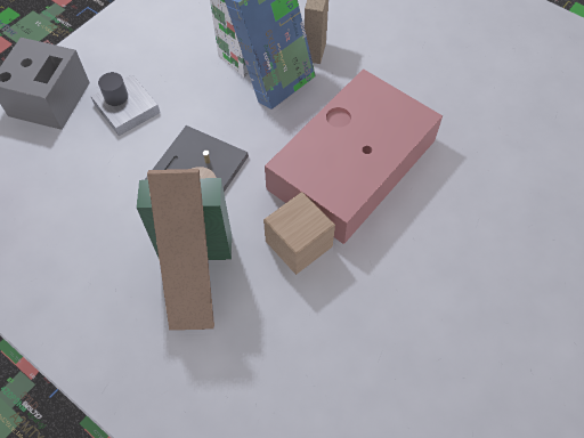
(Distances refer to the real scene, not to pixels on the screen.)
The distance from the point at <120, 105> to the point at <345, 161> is 0.301 m.
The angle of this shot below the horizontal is 61 deg.
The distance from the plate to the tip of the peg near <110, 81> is 0.029 m.
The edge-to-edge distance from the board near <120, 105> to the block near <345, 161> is 0.182 m.
